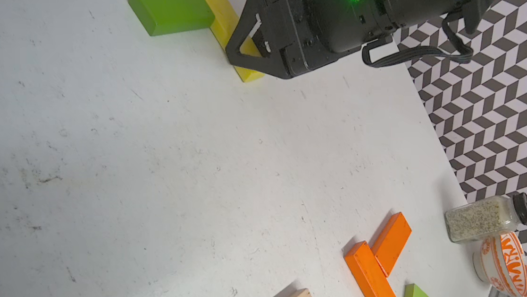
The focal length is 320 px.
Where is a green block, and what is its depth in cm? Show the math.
Pixel: (171, 9)
Edge pixels: (134, 12), (210, 8)
Size in the image = √((210 − 134)² + (12 − 8)²) = 76 px
Physical size ≈ 6.3 cm
Distance = focal length × physical size / size in the image = 320 × 6.3 / 76 = 26.5 cm
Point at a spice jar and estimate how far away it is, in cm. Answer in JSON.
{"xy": [492, 216], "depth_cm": 45.8}
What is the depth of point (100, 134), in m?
0.205
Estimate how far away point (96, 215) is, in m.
0.190
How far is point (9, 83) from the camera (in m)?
0.181
